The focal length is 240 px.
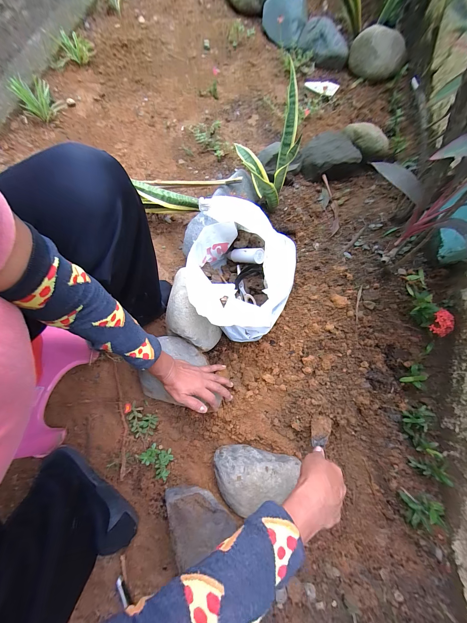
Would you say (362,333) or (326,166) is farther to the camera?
(326,166)

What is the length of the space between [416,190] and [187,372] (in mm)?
534

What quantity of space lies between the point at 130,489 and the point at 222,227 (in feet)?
2.139

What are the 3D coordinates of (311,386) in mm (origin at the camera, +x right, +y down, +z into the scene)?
(181, 175, 549)

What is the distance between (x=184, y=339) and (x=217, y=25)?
1.325 m

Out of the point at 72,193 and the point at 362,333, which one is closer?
the point at 72,193

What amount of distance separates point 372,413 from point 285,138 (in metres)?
0.724

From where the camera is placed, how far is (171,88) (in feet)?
3.050

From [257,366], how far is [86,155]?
49.8 cm

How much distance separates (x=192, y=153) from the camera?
2.713ft

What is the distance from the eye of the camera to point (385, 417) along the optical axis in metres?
0.559

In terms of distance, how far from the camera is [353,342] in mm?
557

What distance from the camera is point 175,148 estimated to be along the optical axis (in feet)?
2.715

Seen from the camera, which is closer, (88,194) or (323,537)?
(88,194)

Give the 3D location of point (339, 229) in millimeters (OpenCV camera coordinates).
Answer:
(325, -251, 721)

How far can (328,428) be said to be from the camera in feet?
1.668

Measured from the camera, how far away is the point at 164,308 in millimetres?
657

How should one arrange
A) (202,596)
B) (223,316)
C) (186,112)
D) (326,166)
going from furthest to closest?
(186,112), (326,166), (223,316), (202,596)

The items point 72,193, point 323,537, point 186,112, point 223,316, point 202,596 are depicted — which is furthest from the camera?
point 186,112

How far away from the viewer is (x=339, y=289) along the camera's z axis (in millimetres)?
609

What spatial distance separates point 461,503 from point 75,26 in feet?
6.546

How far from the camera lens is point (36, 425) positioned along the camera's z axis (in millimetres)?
526

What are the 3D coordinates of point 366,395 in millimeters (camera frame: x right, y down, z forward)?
(313, 198, 555)
